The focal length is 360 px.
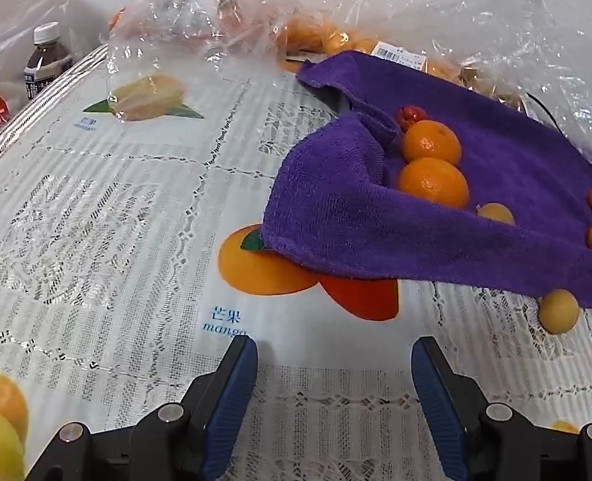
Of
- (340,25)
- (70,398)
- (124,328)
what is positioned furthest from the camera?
(340,25)

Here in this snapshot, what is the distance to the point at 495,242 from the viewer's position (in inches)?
6.02

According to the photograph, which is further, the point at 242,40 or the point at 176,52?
the point at 242,40

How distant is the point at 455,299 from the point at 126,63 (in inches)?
10.31

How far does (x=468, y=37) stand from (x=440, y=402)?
0.439 m

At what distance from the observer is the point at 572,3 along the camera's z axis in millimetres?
319

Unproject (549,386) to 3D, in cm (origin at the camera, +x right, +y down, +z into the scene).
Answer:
(12.6, 7.4, 13.5)

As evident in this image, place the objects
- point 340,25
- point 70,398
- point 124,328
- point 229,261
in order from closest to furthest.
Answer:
point 70,398 → point 124,328 → point 229,261 → point 340,25

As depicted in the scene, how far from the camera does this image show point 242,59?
27.9 cm

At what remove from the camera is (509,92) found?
1.091ft

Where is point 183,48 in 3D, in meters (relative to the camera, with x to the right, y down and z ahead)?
(-0.093, -0.152, 0.243)

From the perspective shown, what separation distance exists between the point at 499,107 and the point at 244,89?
0.815ft

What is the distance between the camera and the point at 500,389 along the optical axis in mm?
131

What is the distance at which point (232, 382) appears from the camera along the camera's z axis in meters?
0.090

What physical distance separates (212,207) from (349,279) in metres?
0.075

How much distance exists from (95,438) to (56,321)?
0.070 meters

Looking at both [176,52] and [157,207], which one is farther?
[176,52]

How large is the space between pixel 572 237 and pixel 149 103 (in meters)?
0.335

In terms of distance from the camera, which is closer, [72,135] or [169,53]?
[72,135]

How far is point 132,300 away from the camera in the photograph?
13.0cm

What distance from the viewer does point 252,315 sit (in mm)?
136

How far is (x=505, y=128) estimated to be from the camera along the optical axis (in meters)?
0.306

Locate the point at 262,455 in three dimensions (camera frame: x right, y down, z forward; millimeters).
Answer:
(-13, 70, 101)
